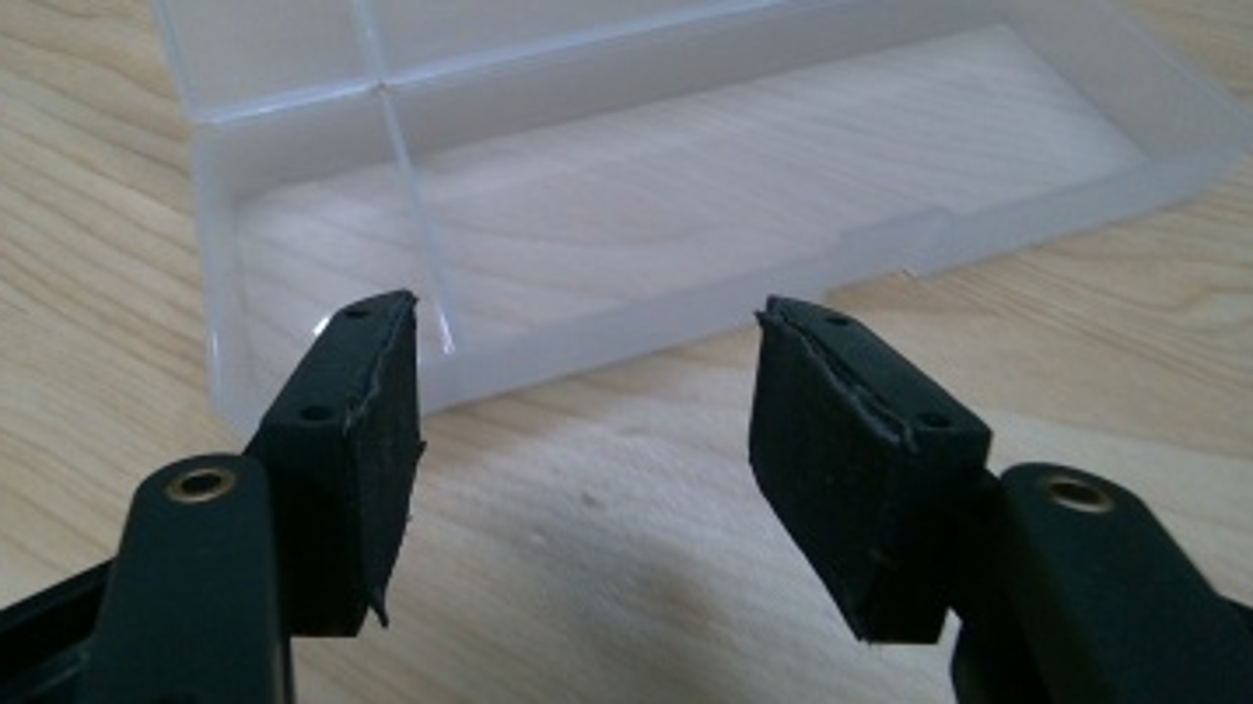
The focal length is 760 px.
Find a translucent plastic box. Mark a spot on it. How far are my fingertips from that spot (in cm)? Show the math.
Where the fingertips would meet: pixel (583, 373), depth ≈ 11.2 cm
Translucent plastic box: pixel (694, 173), depth ≈ 17.7 cm
Forward = object depth - fingertip depth = 17.7 - 11.2 = 6.5 cm
Right of the fingertips ≈ 3.1 cm
Down from the fingertips ≈ -4.3 cm
Distance = √(forward² + right² + down²) = √(6.5² + 3.1² + (-4.3)²) = 8.4 cm
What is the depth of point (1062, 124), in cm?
18.2
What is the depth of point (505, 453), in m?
0.142
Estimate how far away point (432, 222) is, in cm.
17.1
